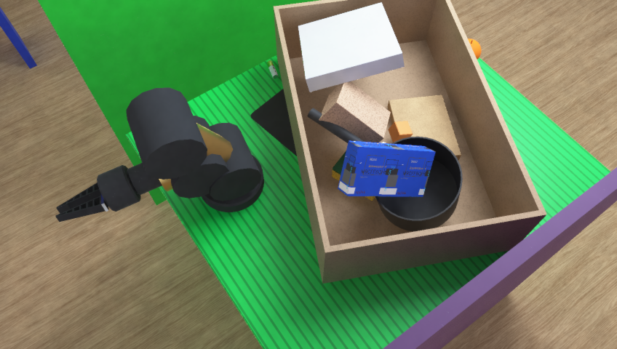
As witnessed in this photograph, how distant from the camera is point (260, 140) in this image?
1193 millimetres

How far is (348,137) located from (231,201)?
0.28 m

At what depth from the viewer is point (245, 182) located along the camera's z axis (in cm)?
103.6

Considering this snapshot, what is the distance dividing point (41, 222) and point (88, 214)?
47.64 inches

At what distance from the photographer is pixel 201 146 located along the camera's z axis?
2.869ft

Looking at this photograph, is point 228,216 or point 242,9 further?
point 242,9

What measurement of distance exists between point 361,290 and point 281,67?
53.8 cm

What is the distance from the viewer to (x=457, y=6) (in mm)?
2552

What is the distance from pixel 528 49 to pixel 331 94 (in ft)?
5.60

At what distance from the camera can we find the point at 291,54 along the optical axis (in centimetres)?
130.1

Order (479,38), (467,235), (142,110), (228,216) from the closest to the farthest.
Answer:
1. (142,110)
2. (467,235)
3. (228,216)
4. (479,38)

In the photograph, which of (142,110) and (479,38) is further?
(479,38)

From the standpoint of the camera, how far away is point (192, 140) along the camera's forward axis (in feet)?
2.79

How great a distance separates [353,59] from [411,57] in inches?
13.15

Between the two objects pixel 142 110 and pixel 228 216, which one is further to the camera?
pixel 228 216

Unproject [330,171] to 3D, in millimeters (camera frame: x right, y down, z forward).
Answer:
(49, -7, 1150)

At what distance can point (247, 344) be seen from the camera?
1753 mm

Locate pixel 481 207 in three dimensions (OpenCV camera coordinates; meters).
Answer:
(0.370, 0.071, 1.106)

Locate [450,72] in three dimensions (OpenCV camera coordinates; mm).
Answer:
(334, -240, 1215)

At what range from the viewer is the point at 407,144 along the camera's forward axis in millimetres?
1033

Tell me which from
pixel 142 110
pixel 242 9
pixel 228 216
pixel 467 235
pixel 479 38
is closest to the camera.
pixel 142 110

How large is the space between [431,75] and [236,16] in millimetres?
608

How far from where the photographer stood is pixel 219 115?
1.23 meters
